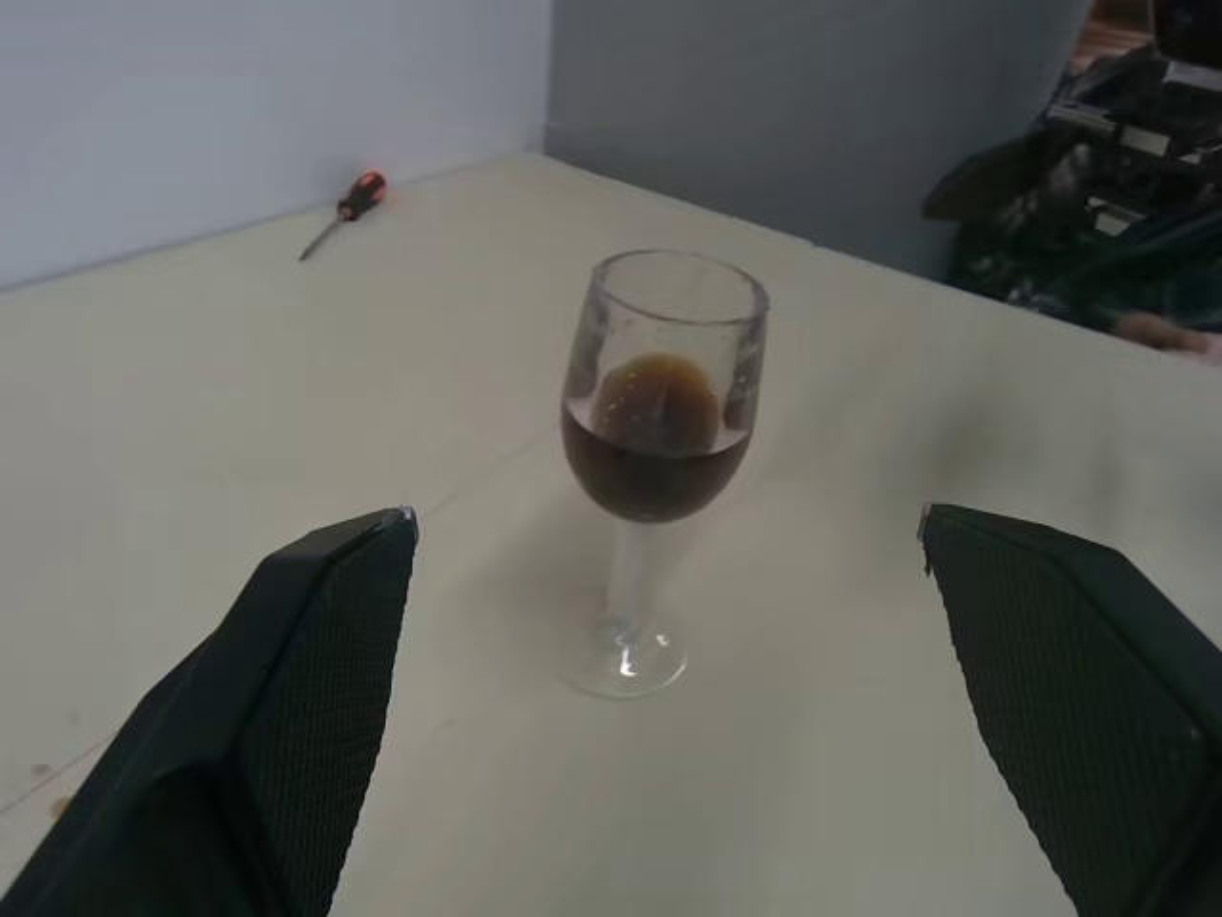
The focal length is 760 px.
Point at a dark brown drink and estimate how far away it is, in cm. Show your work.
Pixel: (652, 453)
Opposite edges: (584, 490), (716, 398)
Span in the image = √((716 − 584)² + (490 − 398)²) = 161 px
True span ≈ 5.8 cm
Depth = focal length × true span ÷ span in the image = 760 × 5.8 ÷ 161 = 27.4 cm
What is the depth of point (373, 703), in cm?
8.6
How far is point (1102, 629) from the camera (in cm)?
6.9
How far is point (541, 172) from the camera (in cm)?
86.6
